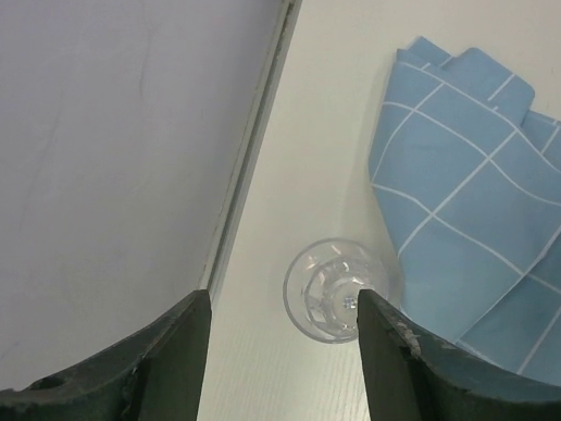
Question: What side-to-side motion aligns the claw with the cloth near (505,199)? Use centimeters.
Answer: 20.1 centimetres right

Question: From the camera, how far is the cloth? Use centimeters.
Answer: 38.2 centimetres

